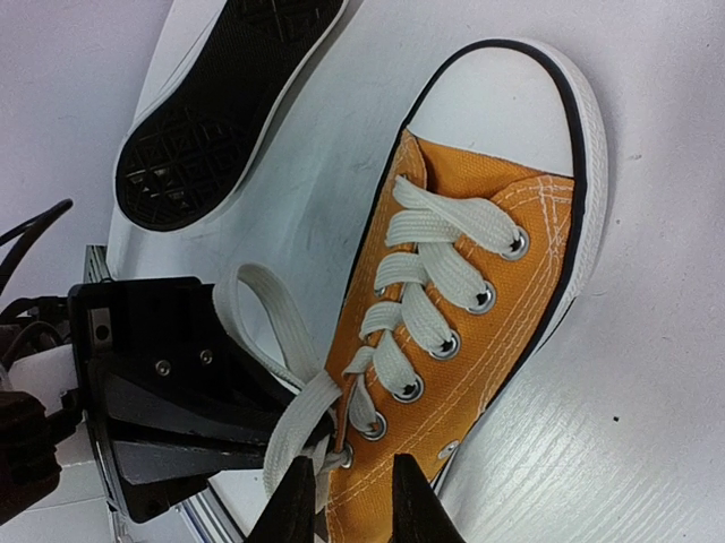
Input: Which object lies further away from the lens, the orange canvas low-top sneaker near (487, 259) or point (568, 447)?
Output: Point (568, 447), by depth.
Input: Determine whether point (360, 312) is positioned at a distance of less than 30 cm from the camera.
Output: yes
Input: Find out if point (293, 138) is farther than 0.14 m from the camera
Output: yes
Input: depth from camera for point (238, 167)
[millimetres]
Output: It's 253 mm away.
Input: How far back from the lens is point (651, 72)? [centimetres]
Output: Depth: 10.0 cm.
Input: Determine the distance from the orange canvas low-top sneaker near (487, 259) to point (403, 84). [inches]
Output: I get 4.6 in.
